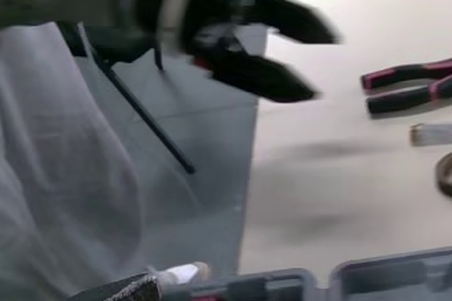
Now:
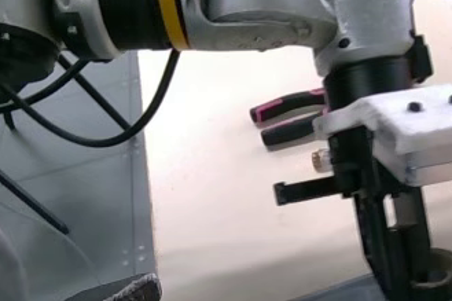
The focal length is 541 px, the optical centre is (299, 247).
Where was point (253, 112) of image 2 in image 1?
[364, 78]
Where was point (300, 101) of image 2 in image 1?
[411, 73]
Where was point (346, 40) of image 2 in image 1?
moved
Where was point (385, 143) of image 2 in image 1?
moved
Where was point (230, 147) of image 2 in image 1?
[335, 110]
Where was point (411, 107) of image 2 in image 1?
moved
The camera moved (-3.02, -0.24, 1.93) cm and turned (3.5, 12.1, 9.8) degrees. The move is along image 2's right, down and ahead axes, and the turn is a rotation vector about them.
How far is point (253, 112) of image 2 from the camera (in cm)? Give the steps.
Same point in image 1: (364, 78)
Lens distortion: small
Corrected for the turn = (364, 78) rotated by (-3.5, -12.1, -9.8) degrees = (223, 115)
Shift in x = 223 − 253 = -30 px
Pixels from centre = 223 − 299 = -76 px
Depth = (focal length × move right − pixels from centre × move ahead) / shift = (541 × (-3.02) − (-76) × 1.93) / (-30) = (-1633.82 − (-146.68)) / (-30) = -1487.14 / (-30) = 49.6 cm
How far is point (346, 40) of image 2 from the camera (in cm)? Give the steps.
Same point in image 1: it moved, so can't triangulate
Depth ≈ 26.7 cm
